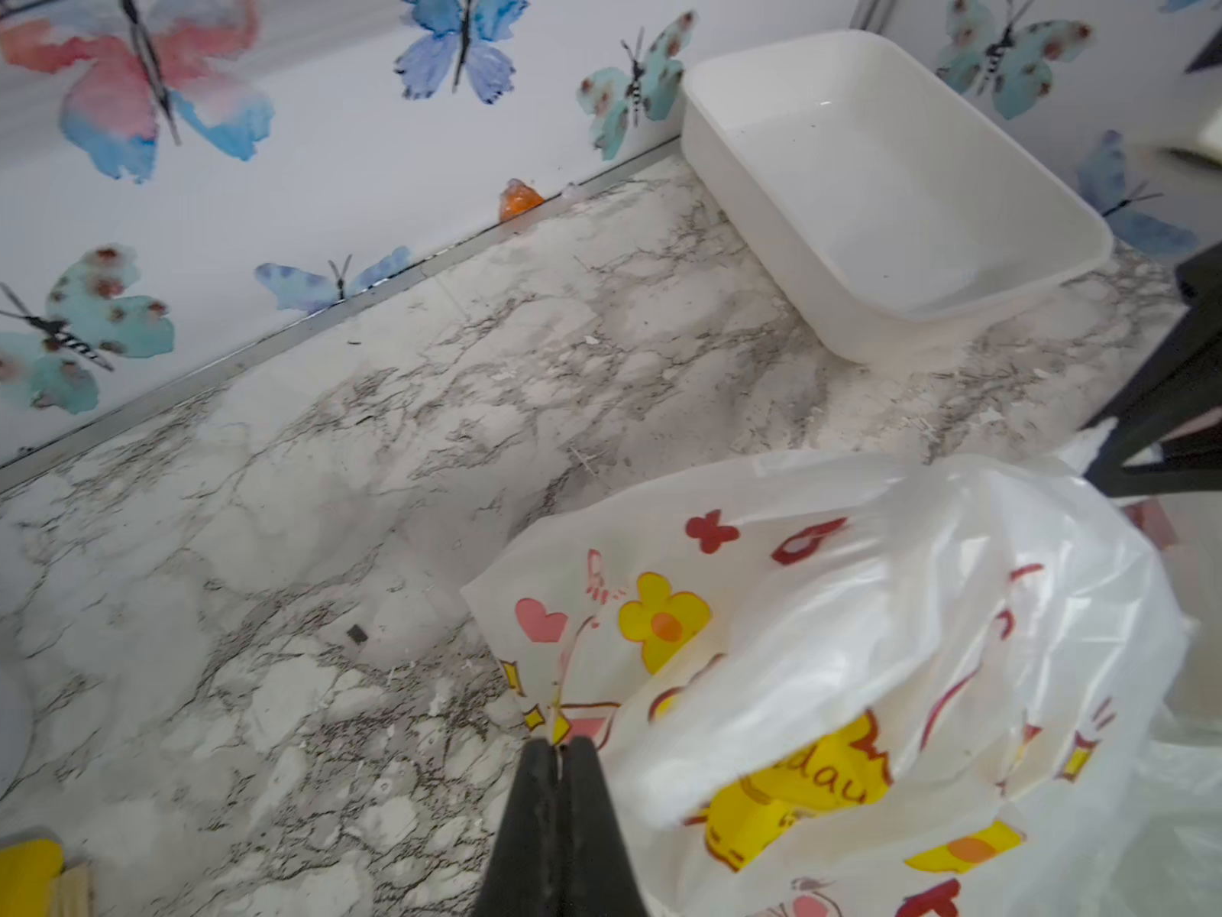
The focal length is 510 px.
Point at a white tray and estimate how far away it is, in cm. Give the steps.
Pixel: (907, 224)
Opposite edges: (765, 264), (973, 107)
Size in the image = sqrt((973 - 765)^2 + (264 - 107)^2) = 261 px
Real size ≈ 25.1 cm
Distance = focal length * real size / size in the image = 510 * 25.1 / 261 = 49.0 cm
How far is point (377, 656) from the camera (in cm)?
33.6
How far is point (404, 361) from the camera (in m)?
0.439
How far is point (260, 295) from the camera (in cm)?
44.3
